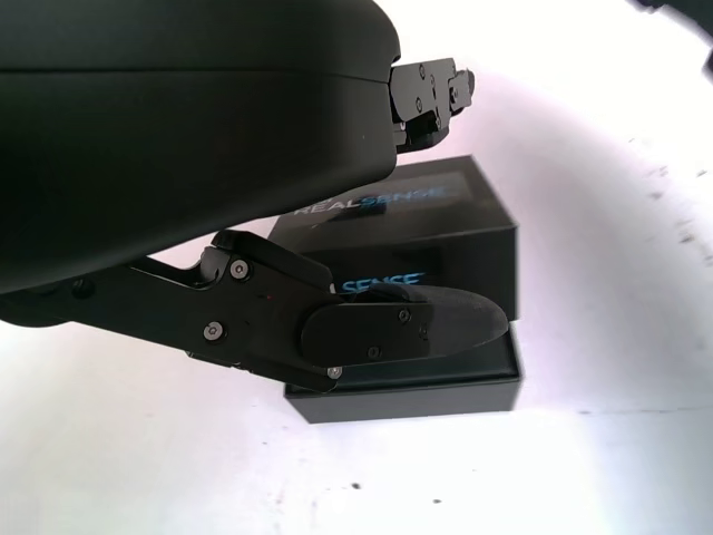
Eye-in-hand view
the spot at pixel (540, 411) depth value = 183 mm
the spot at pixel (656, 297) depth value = 198 mm
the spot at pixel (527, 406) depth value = 185 mm
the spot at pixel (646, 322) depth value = 193 mm
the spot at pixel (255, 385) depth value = 210 mm
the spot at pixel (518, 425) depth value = 182 mm
